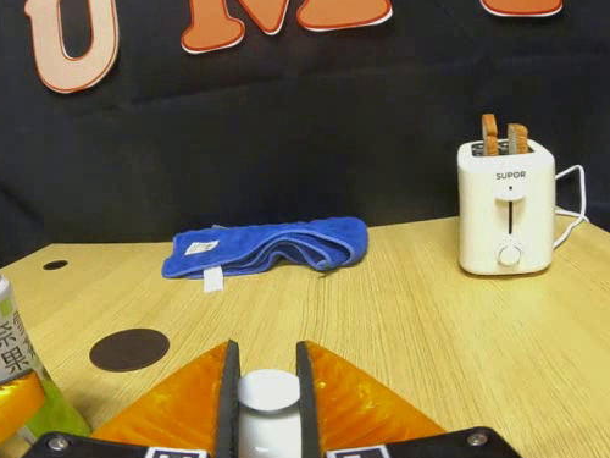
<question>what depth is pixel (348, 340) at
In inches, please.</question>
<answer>14.8</answer>
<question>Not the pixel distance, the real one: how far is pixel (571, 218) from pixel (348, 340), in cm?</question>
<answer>43.8</answer>
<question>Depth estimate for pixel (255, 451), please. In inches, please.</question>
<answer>4.0</answer>
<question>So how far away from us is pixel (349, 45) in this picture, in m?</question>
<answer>0.546</answer>
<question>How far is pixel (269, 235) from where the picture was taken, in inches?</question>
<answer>23.6</answer>
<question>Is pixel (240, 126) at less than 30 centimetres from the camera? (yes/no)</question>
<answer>no</answer>
